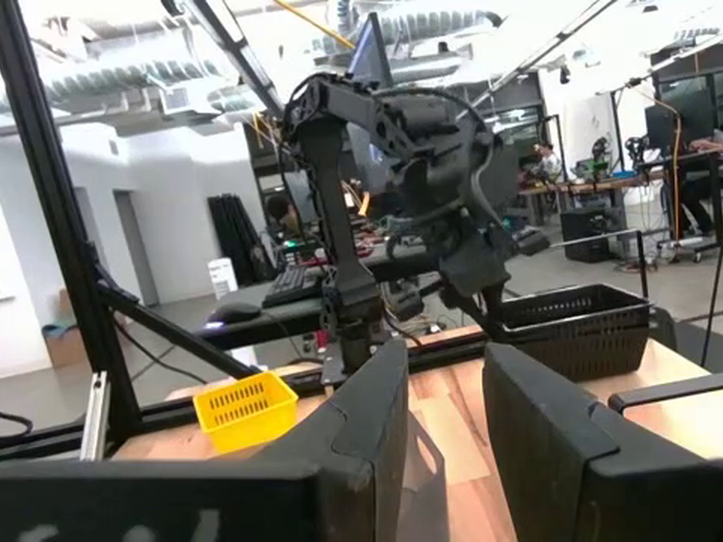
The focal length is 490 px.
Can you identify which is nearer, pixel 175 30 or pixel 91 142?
pixel 175 30

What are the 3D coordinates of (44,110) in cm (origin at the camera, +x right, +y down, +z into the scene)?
(-42.5, -21.6, 69.4)

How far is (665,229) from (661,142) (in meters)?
0.666

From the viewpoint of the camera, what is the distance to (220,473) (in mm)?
36

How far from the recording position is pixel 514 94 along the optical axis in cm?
495.1

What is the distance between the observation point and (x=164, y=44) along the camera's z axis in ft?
12.557

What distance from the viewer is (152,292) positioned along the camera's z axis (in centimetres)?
527.5

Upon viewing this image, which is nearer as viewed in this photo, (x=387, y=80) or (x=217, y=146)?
(x=387, y=80)

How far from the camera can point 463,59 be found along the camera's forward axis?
479.9cm

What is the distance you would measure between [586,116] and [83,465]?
5480 millimetres

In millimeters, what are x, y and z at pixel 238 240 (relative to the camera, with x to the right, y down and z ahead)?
(-1099, -280, 4557)

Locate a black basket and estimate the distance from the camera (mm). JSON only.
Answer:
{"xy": [574, 331], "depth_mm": 531}

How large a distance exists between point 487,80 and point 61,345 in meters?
4.597

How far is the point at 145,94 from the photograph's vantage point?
167.30 inches

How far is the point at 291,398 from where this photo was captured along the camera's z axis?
653mm

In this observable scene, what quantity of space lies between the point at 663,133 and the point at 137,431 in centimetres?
400.2

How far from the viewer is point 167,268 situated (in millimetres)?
5278

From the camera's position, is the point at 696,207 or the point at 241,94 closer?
the point at 696,207
